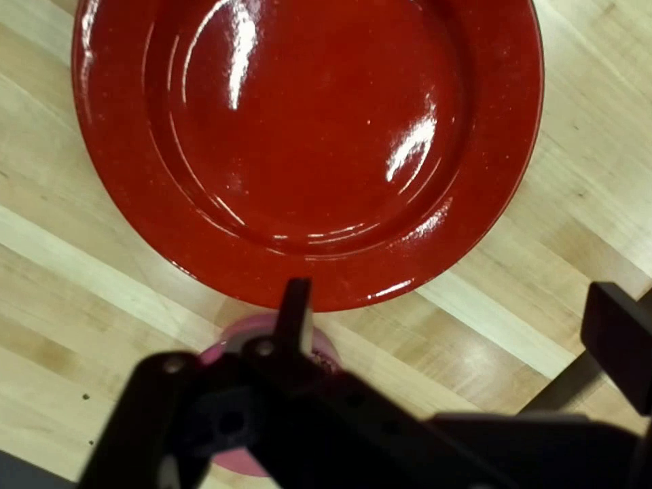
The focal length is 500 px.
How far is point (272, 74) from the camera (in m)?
0.292
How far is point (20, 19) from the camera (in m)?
0.282
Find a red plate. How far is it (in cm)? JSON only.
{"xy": [311, 128], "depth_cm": 30.5}
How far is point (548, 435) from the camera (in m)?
0.091
